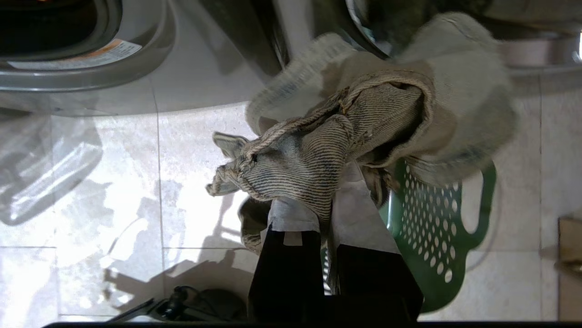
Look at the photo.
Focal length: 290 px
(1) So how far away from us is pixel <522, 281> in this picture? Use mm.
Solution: 708
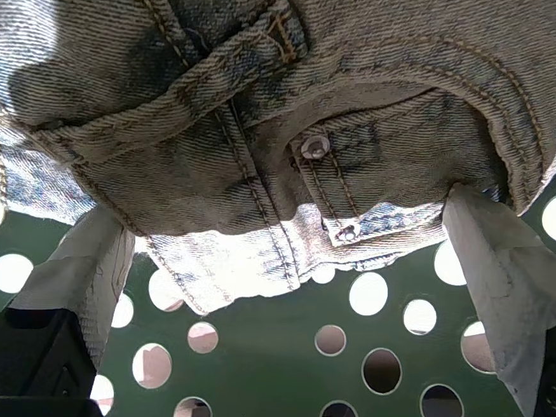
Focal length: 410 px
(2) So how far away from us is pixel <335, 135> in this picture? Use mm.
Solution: 113
